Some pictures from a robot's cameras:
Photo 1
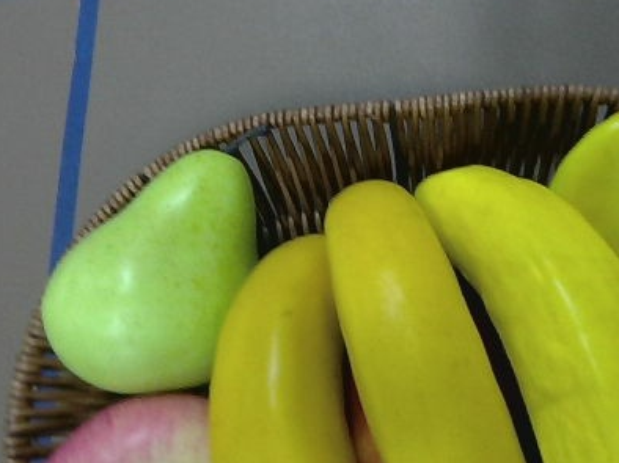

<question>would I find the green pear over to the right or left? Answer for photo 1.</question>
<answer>Left.</answer>
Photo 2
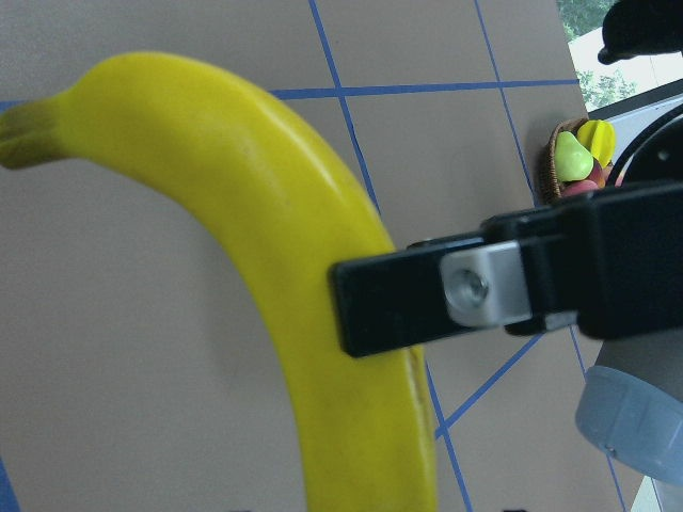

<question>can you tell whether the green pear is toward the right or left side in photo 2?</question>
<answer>Right.</answer>
